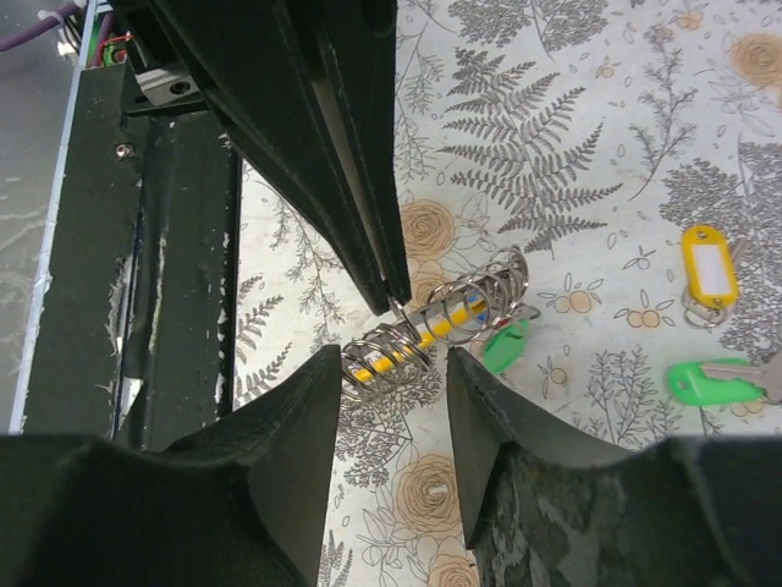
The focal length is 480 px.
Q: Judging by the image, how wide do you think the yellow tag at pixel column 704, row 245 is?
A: About 23 millimeters.
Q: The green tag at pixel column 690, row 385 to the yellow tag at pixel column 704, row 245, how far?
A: They're about 81 millimeters apart.
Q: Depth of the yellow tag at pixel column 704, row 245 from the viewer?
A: Close to 257 millimeters.
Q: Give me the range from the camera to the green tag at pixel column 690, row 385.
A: 228 millimeters from the camera.
